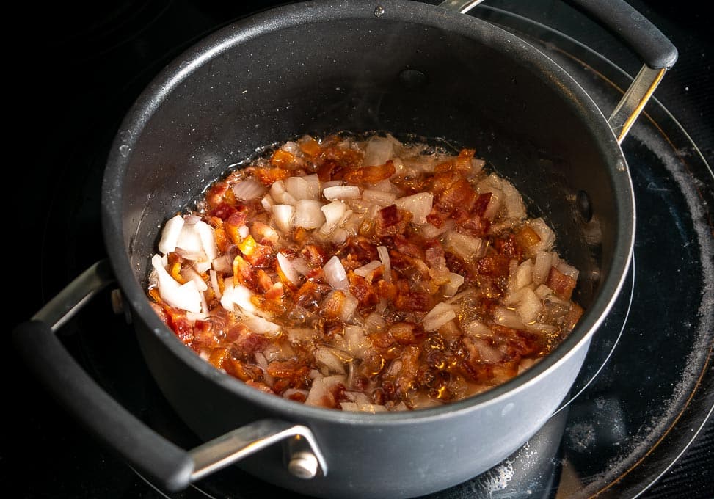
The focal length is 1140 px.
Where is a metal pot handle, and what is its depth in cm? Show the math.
Location: (125, 423)
Edges: (15, 328), (310, 478)
Apparent size = √((310 - 15)² + (478 - 328)²) = 331 px
Actual size ≈ 11.2 cm
Depth = focal length × actual size / apparent size = 1140 × 11.2 / 331 = 38.6 cm
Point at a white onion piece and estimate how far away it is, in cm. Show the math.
Location: (176, 289)
Edges: (151, 263), (199, 311)
Apparent size = √((199 - 151)² + (311 - 263)²) = 68 px
Actual size ≈ 3.0 cm
Depth = focal length × actual size / apparent size = 1140 × 3.0 / 68 = 50.3 cm
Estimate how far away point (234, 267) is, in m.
0.510
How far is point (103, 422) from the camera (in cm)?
38.2
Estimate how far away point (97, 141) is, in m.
0.535
